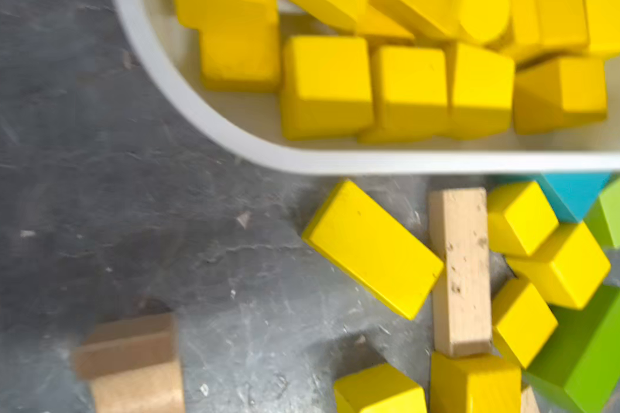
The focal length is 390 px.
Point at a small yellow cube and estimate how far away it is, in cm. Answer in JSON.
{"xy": [567, 267], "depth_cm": 18.7}
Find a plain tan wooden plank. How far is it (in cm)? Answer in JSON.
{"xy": [458, 209], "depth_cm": 18.4}
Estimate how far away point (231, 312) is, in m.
0.163
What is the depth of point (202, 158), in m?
0.159
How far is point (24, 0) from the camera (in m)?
0.139
